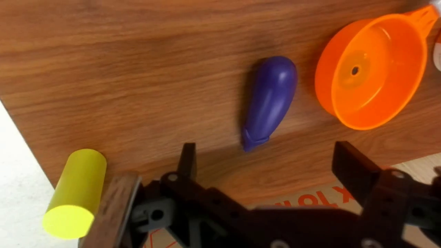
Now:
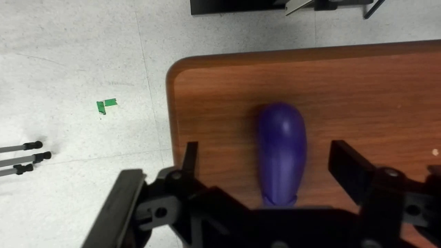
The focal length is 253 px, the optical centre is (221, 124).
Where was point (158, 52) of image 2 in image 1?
out of view
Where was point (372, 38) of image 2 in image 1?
out of view
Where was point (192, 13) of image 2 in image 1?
out of view
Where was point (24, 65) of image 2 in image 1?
out of view
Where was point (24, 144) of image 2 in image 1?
out of view
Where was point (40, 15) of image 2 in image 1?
out of view
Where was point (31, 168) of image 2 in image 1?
out of view
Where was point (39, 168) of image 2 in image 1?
out of view
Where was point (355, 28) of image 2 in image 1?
out of view
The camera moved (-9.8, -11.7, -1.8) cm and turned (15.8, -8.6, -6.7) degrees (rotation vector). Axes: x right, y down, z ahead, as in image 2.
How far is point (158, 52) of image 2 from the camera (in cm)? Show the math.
In image 1: out of view, so can't triangulate
Estimated depth ≈ 90.6 cm
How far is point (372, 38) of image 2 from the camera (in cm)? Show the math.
In image 1: out of view, so can't triangulate
Estimated depth ≈ 90.1 cm
